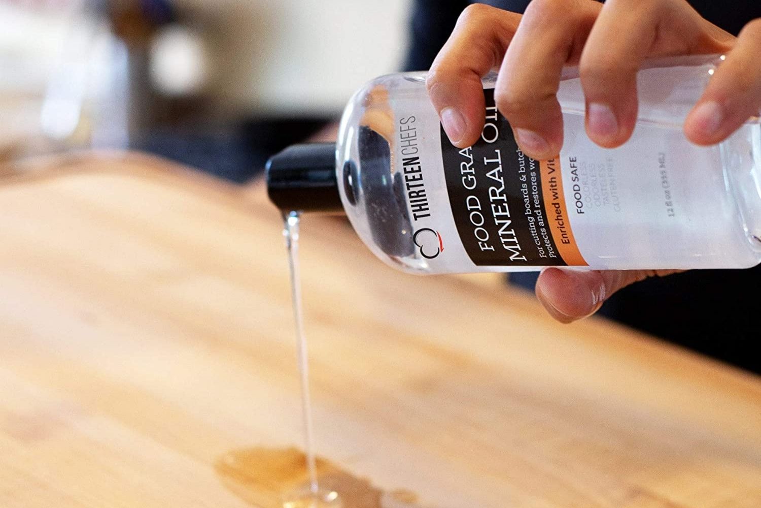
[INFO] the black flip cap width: 23 millimeters
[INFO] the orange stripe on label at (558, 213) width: 6 millimeters
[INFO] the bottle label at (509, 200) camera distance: 406 millimeters
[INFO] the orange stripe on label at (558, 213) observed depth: 402 millimeters
